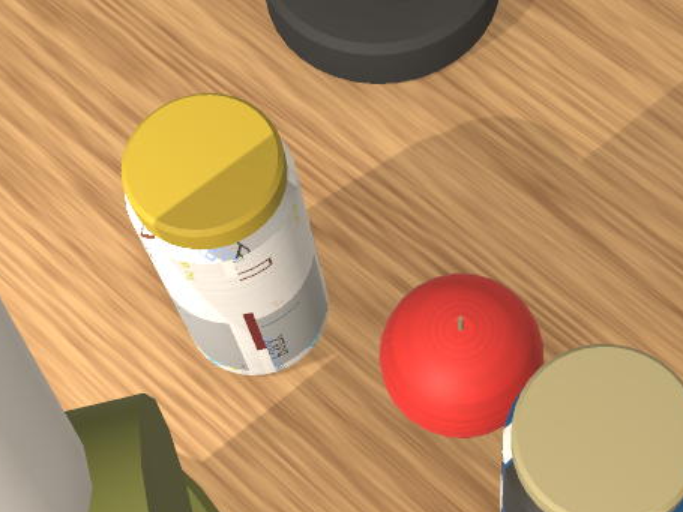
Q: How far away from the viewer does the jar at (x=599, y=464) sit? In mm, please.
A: I'd estimate 514 mm.
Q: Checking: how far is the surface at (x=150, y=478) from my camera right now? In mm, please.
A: Somewhere near 499 mm.
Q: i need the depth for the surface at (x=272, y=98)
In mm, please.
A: 714 mm or so.
